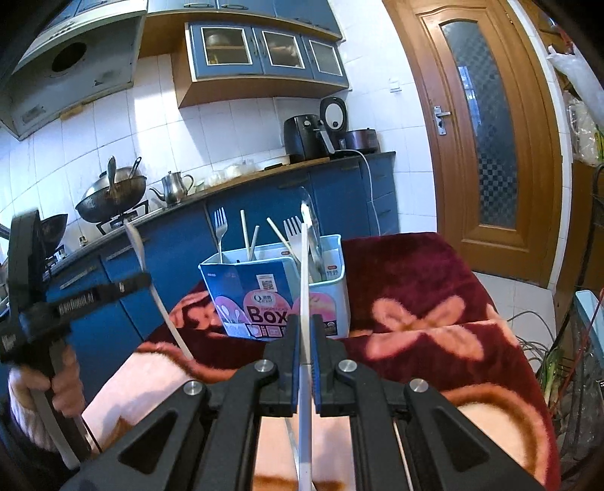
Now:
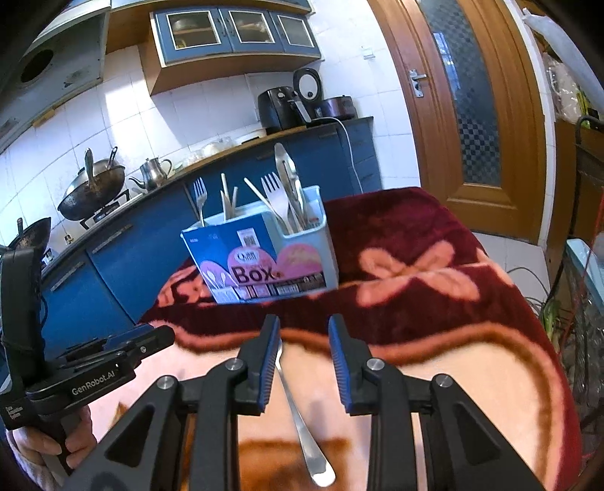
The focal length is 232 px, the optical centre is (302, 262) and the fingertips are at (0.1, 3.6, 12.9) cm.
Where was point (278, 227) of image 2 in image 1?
[297, 275]
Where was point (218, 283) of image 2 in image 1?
[231, 318]
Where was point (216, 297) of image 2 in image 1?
[228, 330]
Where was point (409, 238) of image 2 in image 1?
[422, 289]
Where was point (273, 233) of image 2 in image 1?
[291, 281]
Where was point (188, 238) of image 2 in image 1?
[206, 271]
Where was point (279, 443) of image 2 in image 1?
[278, 480]
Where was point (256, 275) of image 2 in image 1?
[270, 316]
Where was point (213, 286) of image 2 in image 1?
[226, 320]
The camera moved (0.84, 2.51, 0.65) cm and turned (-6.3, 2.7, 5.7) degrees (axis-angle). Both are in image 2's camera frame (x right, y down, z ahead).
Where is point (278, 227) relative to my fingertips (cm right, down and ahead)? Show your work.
In image 1: (297, 275)
Lens distortion: small
Without the rotation = (297, 275) rotated by (6.3, -2.7, -5.7) degrees = (286, 250)
Parallax in y = 250 - 227 = 23 px
Pixels from centre = 250 - 262 = -12 px
Depth = (focal length × move down - pixels from centre × move ahead) / parallax = (232 × 2.51 - (-12) × 0.65) / 23 = (582.32 - (-7.8)) / 23 = 590.12 / 23 = 25.7 cm
Right of the camera = (x - centre x) × depth / focal length = (278 - 302) × 25.7 / 232 = -2.7 cm
Down from the camera = (y - centre y) × depth / focal length = (227 - 262) × 25.7 / 232 = -3.9 cm
From the fingertips = (right, down, depth) - fingertips = (-2.7, -3.9, 25.7) - (0.1, 3.6, 12.9) = (-2.8, -7.5, 12.8) cm
Would closing now pinch that exact spot? no
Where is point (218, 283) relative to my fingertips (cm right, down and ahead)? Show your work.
In image 1: (231, 318)
Lens distortion: too large to triangulate
Estimated depth ≈ 30.1 cm
Right of the camera ≈ -11.4 cm
Down from the camera ≈ 2.9 cm
From the fingertips = (right, down, depth) - fingertips = (-11.4, 2.9, 30.1) - (0.1, 3.6, 12.9) = (-11.5, -0.7, 17.2) cm
Would closing now pinch that exact spot? no
